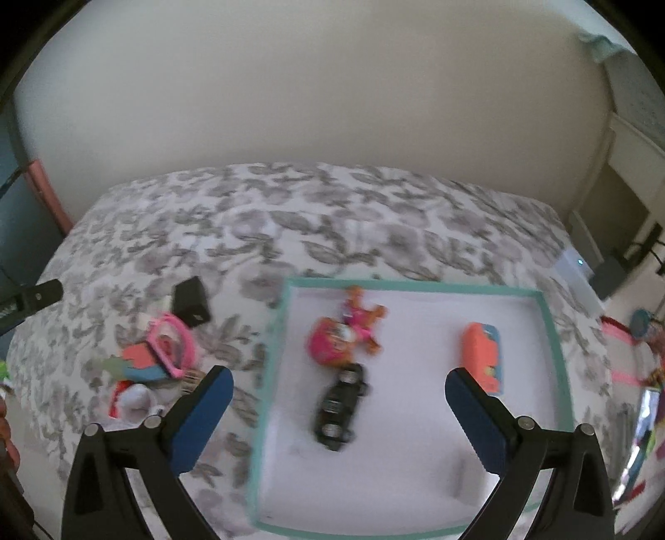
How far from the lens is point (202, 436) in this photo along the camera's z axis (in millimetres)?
72

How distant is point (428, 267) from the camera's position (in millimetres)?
291

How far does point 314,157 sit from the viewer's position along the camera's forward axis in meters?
0.467

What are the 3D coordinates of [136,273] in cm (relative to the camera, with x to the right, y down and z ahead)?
(-31.5, -3.1, 31.1)

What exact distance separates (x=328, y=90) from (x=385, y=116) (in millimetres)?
115

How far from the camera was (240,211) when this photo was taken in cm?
36.6

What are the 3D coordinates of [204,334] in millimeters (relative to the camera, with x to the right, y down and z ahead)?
(-146, 46, 252)

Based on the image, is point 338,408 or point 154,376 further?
point 154,376

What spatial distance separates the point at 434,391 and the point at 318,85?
50.2cm

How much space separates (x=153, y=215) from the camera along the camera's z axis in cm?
40.0

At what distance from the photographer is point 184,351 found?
0.233m

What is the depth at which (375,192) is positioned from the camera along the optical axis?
0.380 m

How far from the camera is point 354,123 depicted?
0.401 m

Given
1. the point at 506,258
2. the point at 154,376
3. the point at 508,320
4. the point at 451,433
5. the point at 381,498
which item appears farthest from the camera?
the point at 506,258

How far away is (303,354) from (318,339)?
40 millimetres

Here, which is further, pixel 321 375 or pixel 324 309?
pixel 324 309

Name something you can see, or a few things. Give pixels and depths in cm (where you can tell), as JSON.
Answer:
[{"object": "floor", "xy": [35, 453]}, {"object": "black toy car", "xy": [341, 409], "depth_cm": 17.6}, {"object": "pink round toy", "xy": [333, 343], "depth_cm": 20.3}, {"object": "orange case", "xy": [480, 357], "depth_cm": 20.0}]
